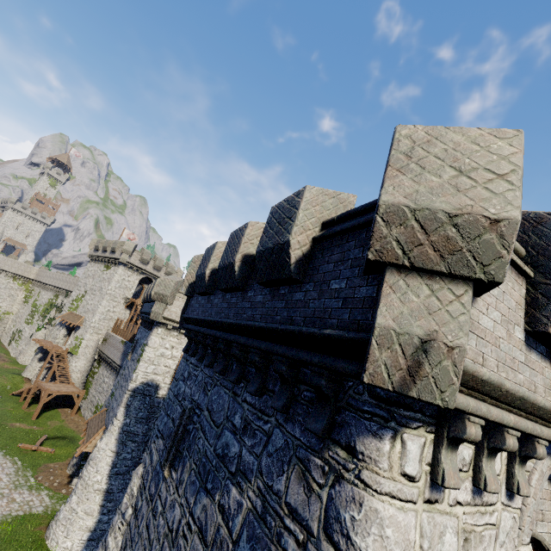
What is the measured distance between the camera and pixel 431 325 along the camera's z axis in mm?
2863

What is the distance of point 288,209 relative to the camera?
5.36m

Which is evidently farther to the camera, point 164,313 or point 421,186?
point 164,313

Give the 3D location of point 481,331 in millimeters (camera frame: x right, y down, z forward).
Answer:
(2434, 666, 3252)

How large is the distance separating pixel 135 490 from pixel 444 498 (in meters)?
9.84

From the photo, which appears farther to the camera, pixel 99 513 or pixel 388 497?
pixel 99 513

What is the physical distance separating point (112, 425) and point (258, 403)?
18.4m

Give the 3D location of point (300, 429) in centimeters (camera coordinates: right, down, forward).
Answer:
(37, 234, 420)

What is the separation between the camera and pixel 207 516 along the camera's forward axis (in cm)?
530

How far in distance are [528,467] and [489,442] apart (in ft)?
5.97

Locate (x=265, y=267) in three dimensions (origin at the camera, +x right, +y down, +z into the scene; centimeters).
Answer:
(-20, -16, 554)

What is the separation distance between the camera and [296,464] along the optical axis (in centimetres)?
398

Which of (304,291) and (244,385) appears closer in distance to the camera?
(304,291)

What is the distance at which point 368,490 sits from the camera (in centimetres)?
307

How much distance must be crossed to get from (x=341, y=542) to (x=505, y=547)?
9.61ft

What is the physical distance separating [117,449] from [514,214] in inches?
907

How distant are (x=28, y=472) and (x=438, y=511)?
3110 centimetres

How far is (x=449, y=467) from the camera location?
10.6 ft

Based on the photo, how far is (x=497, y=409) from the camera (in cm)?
347

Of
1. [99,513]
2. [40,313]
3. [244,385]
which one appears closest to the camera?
[244,385]

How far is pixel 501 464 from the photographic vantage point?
13.6 feet

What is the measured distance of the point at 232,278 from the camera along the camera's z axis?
7.04m

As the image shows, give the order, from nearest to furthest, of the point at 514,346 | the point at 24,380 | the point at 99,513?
the point at 514,346, the point at 99,513, the point at 24,380
